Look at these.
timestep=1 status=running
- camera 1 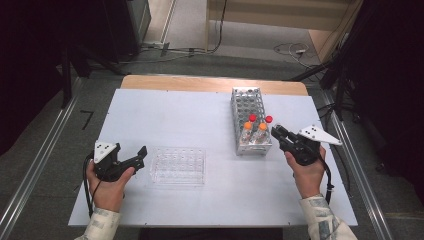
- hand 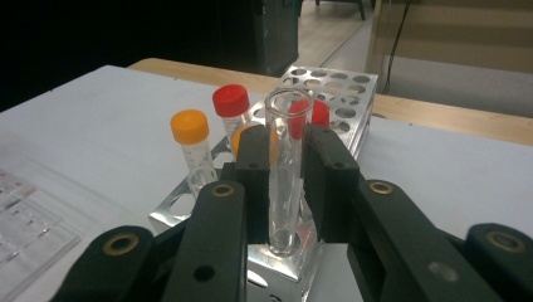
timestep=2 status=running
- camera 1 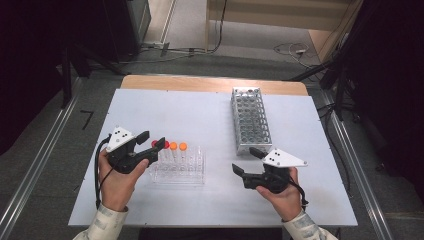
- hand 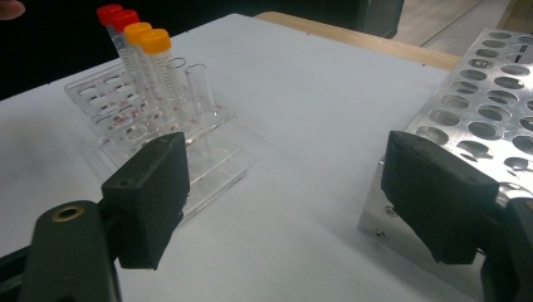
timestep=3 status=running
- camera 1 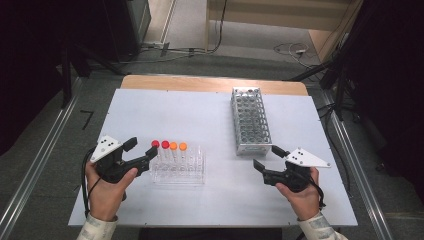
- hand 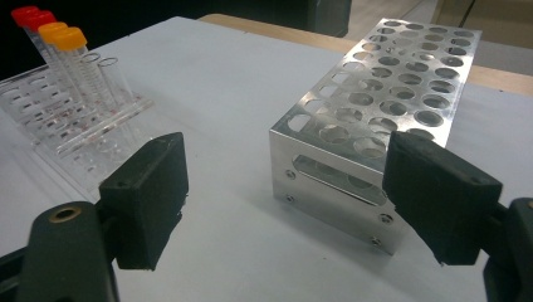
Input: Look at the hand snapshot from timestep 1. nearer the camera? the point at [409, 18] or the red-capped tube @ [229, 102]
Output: The red-capped tube @ [229, 102].
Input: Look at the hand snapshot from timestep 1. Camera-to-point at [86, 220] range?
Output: 267 mm.
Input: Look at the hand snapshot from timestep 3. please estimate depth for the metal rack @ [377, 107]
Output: 196 mm.
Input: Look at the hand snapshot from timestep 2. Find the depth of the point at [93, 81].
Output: 263 mm.
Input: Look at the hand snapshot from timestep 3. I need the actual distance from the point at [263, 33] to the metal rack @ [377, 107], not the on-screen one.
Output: 423 mm.
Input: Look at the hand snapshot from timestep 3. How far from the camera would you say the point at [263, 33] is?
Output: 555 mm.
